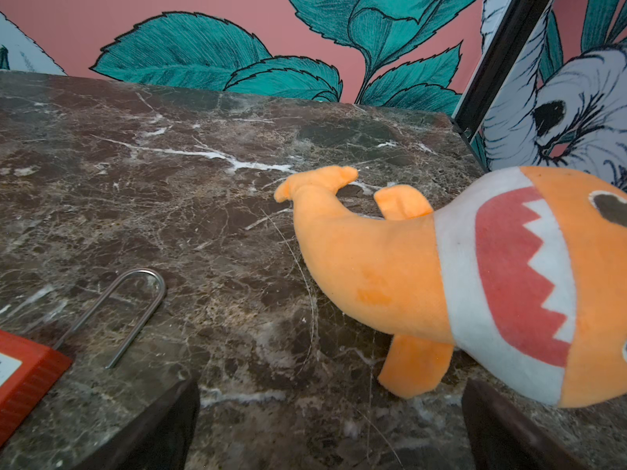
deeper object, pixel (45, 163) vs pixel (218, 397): Pixel (45, 163).
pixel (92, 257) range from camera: 194 millimeters.
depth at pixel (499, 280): 116 millimeters.
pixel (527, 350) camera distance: 115 millimeters.
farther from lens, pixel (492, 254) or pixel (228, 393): Pixel (228, 393).
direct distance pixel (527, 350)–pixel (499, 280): 33 millimeters.
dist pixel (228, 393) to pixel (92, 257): 135 millimeters.
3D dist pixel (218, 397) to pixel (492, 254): 157 millimeters.
